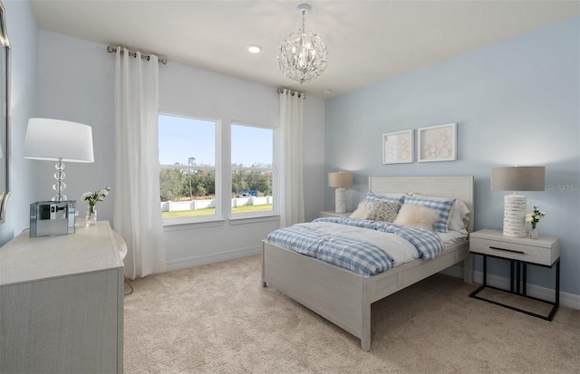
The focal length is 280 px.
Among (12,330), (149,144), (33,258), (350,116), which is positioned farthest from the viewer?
(350,116)

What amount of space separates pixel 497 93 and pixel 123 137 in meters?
4.20

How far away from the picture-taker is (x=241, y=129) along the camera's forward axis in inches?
171

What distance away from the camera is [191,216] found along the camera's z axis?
3.94 metres

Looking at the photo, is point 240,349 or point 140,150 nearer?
point 240,349

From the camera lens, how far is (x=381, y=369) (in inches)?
68.8

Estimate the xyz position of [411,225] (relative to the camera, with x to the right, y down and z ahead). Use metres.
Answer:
(1.28, 0.41, 2.95)

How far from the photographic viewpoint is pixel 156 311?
249 centimetres

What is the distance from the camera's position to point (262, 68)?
376 cm

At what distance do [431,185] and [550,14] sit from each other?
1.93 metres

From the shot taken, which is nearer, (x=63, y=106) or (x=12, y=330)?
(x=12, y=330)

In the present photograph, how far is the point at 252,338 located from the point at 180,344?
1.67 ft

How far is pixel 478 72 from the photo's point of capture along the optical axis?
321 centimetres

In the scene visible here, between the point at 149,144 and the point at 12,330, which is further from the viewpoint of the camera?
the point at 149,144

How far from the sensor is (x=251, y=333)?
2143 mm

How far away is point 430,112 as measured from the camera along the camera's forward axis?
366 cm

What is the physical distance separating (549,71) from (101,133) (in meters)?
4.71

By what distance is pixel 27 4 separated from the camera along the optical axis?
2.32 m

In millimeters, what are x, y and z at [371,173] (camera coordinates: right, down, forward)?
(1270, -213, 4398)

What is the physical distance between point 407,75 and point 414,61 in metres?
0.38

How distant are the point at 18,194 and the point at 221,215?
2.32 metres

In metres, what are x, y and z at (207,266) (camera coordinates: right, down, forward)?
(-1.11, 1.07, 3.77)

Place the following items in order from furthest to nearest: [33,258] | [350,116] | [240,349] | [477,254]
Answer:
[350,116], [477,254], [240,349], [33,258]
